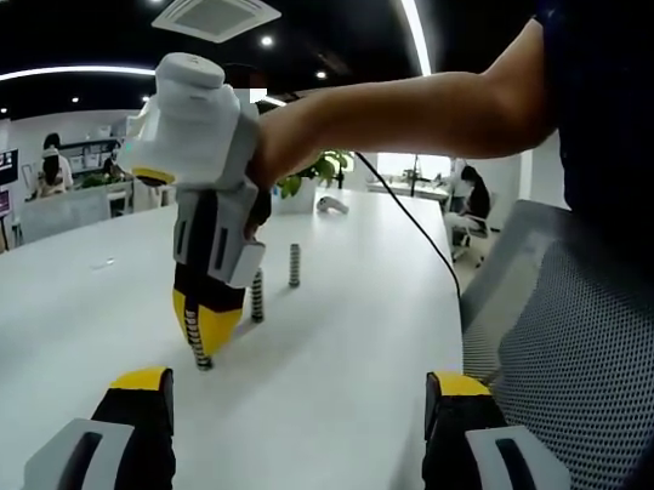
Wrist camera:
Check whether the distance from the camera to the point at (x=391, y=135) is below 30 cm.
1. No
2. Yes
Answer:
2
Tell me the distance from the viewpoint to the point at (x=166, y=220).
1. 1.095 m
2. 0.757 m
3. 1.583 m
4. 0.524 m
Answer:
2
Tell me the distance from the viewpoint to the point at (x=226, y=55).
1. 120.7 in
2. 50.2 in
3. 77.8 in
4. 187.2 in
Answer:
1
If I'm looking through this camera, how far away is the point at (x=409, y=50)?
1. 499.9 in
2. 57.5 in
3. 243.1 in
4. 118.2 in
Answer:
4
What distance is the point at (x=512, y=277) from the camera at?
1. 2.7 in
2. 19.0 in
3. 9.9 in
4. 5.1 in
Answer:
3
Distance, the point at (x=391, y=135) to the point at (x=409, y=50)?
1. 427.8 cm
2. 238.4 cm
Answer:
1
